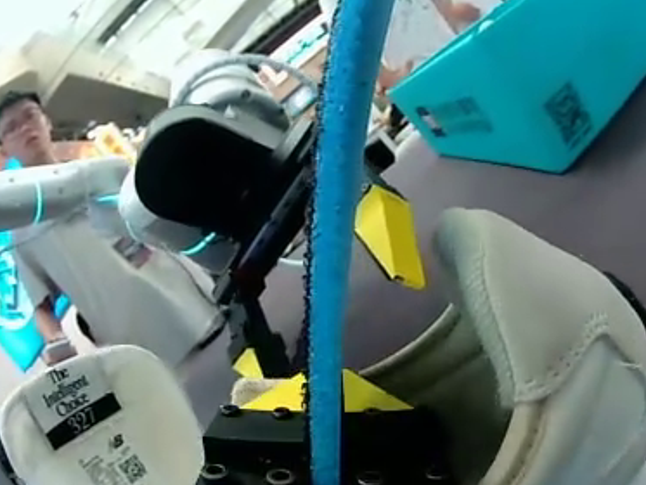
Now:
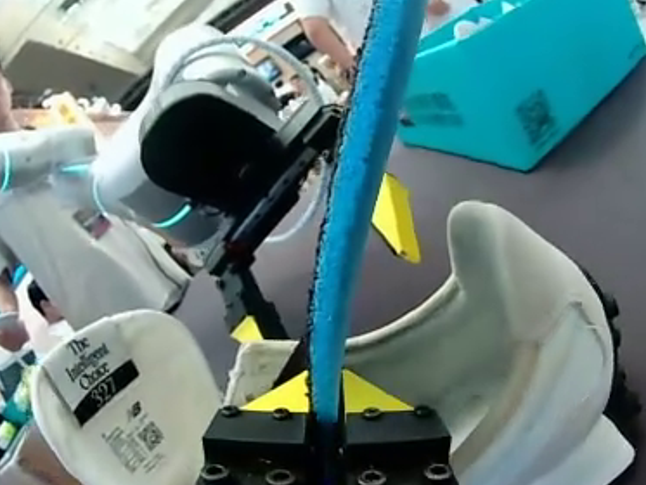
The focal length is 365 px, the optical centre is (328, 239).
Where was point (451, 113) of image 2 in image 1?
[479, 118]
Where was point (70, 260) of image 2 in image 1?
[111, 289]
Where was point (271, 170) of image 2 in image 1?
[272, 192]
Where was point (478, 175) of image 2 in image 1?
[512, 182]
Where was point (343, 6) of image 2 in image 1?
hidden
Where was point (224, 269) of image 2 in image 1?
[230, 298]
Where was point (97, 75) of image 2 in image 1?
[141, 105]
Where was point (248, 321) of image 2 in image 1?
[248, 353]
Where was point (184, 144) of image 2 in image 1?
[179, 170]
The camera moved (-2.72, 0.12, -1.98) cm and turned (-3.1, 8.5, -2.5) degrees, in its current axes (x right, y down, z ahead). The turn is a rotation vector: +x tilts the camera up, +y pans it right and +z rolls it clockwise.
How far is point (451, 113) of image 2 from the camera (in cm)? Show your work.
In image 1: (479, 118)
Lens distortion: too large to triangulate
Depth ≈ 37.7 cm
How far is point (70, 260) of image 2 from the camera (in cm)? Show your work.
In image 1: (111, 289)
Lens distortion: too large to triangulate
Depth ≈ 76.0 cm
